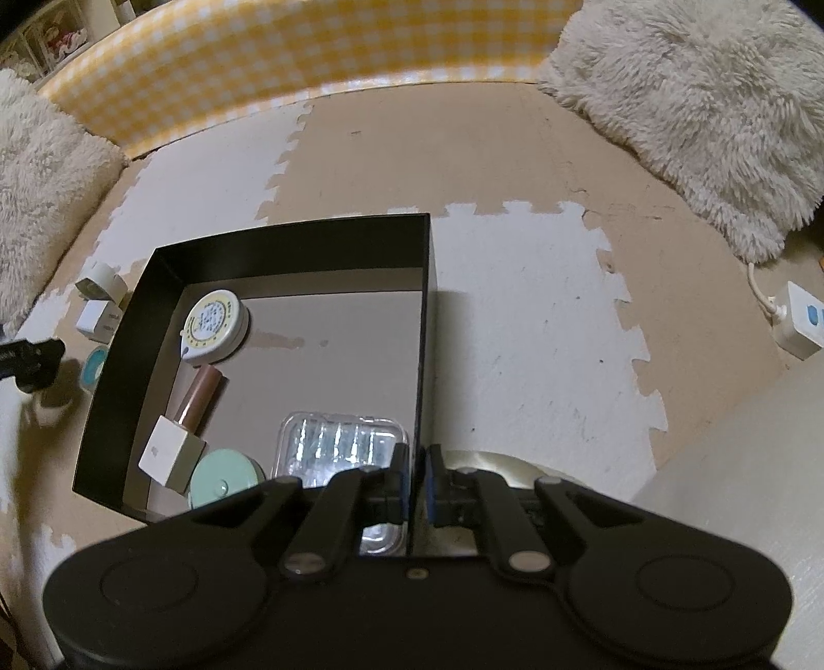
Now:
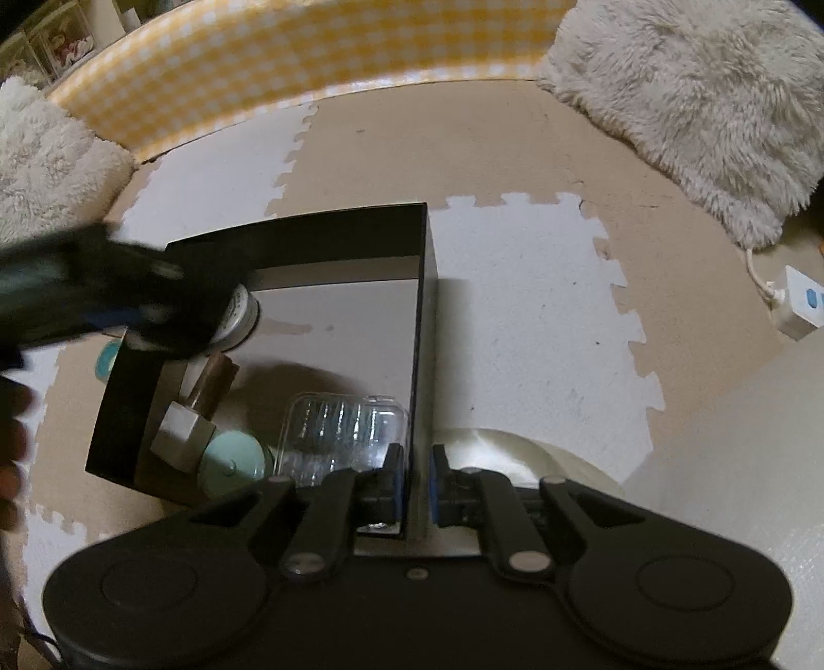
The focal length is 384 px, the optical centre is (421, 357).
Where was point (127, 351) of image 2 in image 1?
[114, 358]
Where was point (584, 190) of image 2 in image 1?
[587, 199]
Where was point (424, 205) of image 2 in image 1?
[426, 215]
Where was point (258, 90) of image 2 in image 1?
[252, 88]
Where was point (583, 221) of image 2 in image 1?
[586, 232]
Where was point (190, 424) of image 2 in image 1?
[180, 441]
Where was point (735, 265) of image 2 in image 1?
[738, 279]
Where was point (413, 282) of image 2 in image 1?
[416, 295]
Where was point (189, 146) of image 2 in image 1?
[180, 143]
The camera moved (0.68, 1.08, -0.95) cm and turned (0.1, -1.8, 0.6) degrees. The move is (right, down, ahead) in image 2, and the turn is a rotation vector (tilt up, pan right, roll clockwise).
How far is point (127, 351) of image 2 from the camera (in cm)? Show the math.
In image 1: (114, 358)
Lens distortion: too large to triangulate
Depth by eye: about 20.1 cm
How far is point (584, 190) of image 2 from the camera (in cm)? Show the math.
In image 1: (587, 199)
Lens distortion: too large to triangulate
Depth by eye: about 30.2 cm
